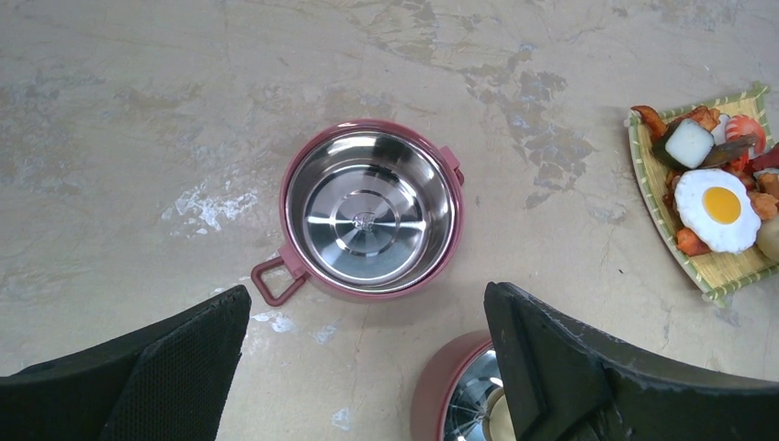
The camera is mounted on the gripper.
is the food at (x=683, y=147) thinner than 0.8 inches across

no

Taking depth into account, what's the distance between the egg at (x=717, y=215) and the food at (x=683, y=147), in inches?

3.0 inches

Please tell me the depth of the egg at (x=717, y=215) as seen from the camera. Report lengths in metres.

0.394 metres

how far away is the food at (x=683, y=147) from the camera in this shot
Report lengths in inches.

16.1 inches

